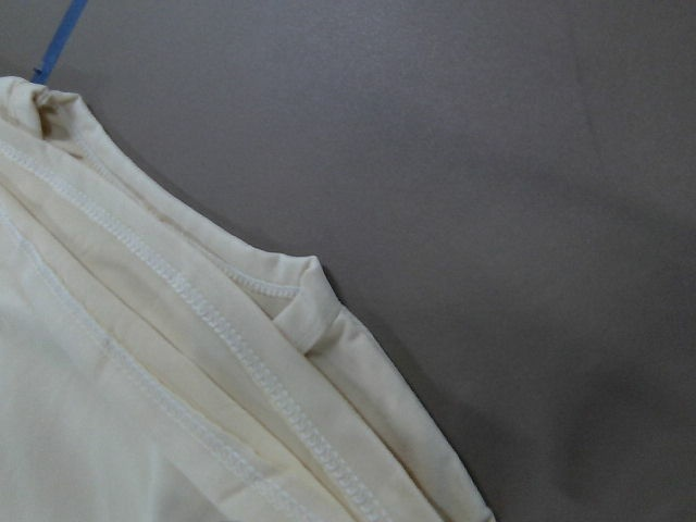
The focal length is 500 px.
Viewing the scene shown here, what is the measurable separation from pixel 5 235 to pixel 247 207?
0.14 metres

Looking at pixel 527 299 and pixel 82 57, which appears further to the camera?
pixel 82 57

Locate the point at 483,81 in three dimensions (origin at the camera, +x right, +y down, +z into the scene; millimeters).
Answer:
(45, -61, 171)

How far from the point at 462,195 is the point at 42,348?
8.08 inches

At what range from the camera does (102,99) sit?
9.29 inches

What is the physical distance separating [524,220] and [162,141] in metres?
0.15

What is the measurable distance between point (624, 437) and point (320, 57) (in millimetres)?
166

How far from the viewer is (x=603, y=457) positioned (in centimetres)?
15.0

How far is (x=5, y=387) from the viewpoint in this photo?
0.25 m

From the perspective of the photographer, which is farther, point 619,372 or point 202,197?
point 202,197

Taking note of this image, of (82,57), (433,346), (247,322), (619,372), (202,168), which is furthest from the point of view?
(82,57)

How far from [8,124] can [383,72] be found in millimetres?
188

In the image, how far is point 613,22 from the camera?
0.16 meters

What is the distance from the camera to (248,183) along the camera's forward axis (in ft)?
0.66

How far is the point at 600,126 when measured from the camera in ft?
0.51

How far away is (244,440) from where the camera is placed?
18.6cm

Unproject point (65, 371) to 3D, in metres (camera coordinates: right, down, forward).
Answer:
(-0.131, 0.052, 0.232)

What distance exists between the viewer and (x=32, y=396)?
9.43 inches

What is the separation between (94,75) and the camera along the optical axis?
239 mm

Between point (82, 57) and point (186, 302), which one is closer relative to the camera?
point (186, 302)

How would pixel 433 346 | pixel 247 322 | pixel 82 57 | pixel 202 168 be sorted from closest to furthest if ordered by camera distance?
pixel 433 346 < pixel 247 322 < pixel 202 168 < pixel 82 57

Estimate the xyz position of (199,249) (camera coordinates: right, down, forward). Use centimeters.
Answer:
(-6.2, -0.4, 20.8)

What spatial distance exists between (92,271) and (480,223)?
170 mm
